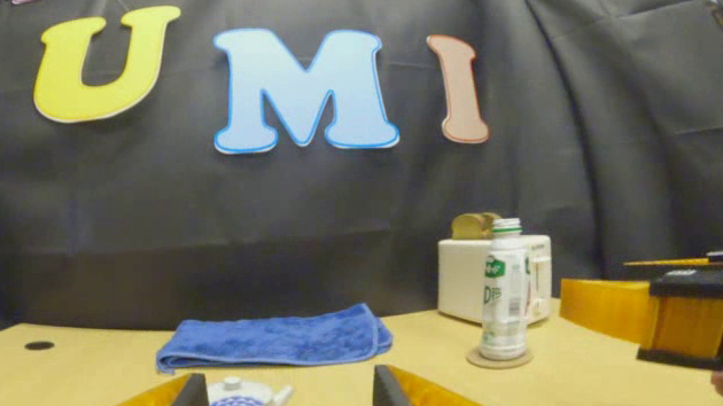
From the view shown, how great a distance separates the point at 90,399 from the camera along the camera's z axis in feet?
0.932

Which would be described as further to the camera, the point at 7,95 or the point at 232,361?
the point at 7,95

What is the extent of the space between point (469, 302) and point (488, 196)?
0.319m

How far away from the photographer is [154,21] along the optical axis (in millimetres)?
657

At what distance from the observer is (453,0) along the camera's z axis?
3.109 ft

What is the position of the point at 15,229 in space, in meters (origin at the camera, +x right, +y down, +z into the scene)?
(-0.706, 0.055, 0.503)

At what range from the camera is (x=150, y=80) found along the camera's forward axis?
63.6 centimetres

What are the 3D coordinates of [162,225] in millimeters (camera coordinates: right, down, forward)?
(-374, 46, 617)

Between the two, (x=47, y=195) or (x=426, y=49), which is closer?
(x=47, y=195)

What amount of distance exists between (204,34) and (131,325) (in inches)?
29.30

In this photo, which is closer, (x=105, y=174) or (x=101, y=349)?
(x=101, y=349)

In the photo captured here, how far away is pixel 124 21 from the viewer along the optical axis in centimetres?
63.4

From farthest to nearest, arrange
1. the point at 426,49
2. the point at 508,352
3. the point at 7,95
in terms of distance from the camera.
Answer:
the point at 426,49 → the point at 7,95 → the point at 508,352

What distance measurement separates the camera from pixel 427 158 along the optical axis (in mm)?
809

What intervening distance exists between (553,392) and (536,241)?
0.988ft

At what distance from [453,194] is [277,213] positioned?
0.399m

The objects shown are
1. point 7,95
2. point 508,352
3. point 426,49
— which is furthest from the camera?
point 426,49

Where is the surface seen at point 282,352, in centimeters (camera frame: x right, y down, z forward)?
(-10.5, 24.6, 47.9)

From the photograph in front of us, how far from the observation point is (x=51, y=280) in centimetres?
53.6

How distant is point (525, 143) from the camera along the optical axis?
90.4 cm

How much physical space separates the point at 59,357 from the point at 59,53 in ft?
2.484

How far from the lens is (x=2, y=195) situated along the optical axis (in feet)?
1.625

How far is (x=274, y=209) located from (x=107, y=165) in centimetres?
35.7
